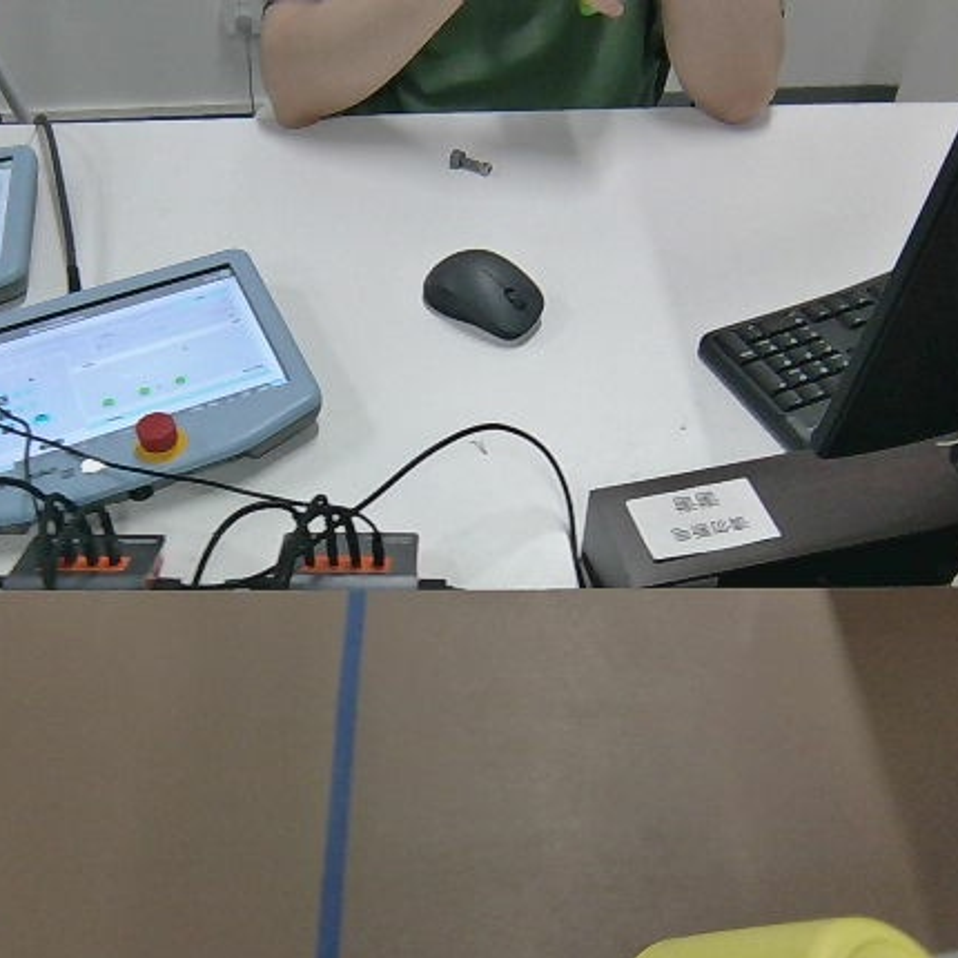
- What's your best estimate of how long the mouse seen at (475, 288) is? Tell me briefly.
- Approximately 9.9 centimeters.
- How wide is the mouse seen at (475, 288), so I know how far to open the claw? Tell me briefly.
- The mouse seen at (475, 288): about 6.4 centimeters.
- how far between the small white label seen at (707, 517) and the keyboard seen at (783, 362)
Tell me briefly.
- Approximately 22.4 centimeters.
- Would you say the keyboard seen at (783, 362) or the small white label seen at (707, 517) is farther from the camera? Answer in a sentence.
- The keyboard is farther.
- Give me the depth of the mouse seen at (475, 288). Tell me briefly.
- 83.4 centimeters, roughly.
- From the image, estimate how long the small white label seen at (707, 517) really is. Answer in a sentence.
- That's around 7.9 centimeters.
